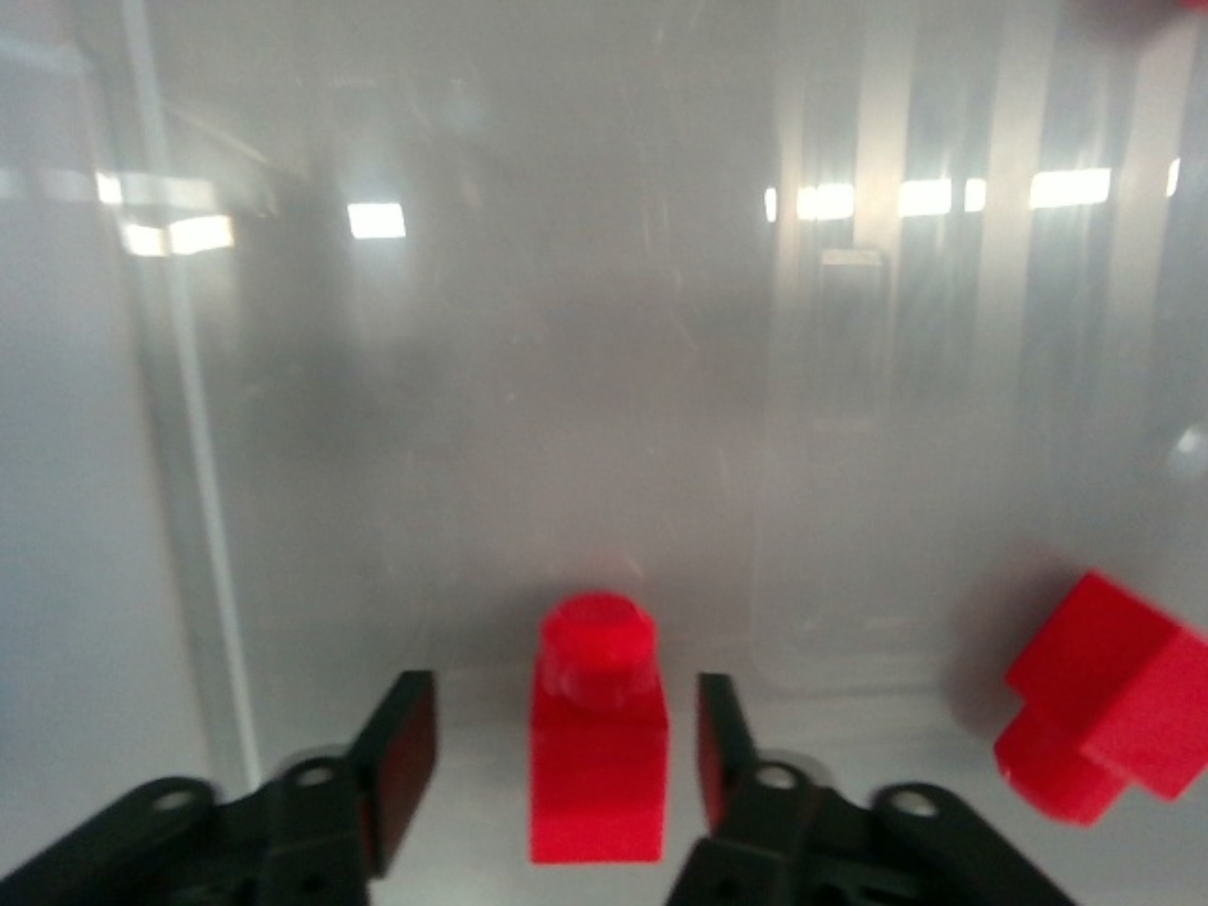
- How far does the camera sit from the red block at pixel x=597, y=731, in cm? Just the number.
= 15.6
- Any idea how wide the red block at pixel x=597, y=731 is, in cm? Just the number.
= 2.9
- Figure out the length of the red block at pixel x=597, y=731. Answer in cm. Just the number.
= 6.0
